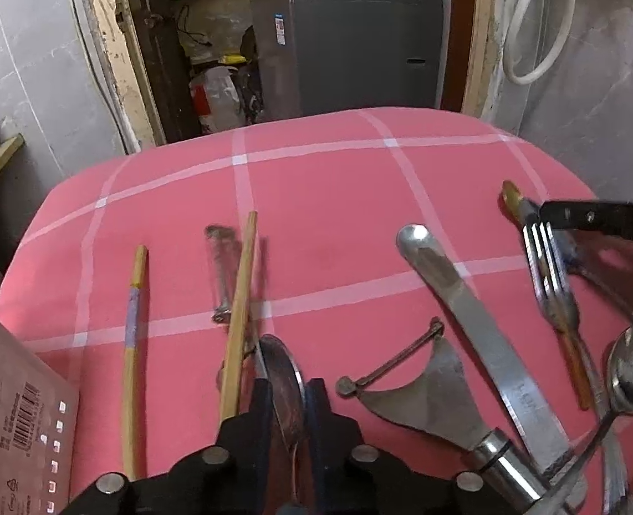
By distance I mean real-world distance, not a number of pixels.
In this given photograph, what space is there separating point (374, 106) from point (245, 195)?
954mm

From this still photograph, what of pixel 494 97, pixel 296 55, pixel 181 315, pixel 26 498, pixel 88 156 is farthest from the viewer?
pixel 296 55

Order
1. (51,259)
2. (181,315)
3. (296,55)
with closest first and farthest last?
(181,315), (51,259), (296,55)

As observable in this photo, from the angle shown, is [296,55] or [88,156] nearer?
[88,156]

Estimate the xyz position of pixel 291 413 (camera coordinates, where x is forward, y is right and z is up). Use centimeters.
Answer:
(11.5, -0.8, -5.6)

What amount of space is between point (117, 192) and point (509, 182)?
265mm

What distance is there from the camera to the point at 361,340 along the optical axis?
147 millimetres

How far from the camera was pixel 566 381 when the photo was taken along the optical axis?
12.3 cm

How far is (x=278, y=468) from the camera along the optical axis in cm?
10.8

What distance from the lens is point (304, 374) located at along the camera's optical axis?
13.8cm

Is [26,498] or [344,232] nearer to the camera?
[26,498]

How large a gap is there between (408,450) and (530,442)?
0.053m

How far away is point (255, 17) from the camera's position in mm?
1044

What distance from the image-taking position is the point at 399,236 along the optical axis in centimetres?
17.6

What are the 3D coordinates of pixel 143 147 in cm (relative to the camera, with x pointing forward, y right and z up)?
(56.2, -31.6, 21.7)

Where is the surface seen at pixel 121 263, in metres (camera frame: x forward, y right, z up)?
(0.173, -0.111, -0.001)

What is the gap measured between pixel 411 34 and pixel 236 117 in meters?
0.843

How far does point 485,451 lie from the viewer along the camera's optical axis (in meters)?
0.102

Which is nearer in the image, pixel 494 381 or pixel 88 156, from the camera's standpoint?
pixel 494 381

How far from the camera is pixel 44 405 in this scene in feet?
0.326

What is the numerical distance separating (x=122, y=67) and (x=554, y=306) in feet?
2.102

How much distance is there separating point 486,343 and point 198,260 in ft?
0.485

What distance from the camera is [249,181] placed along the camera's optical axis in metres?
0.202
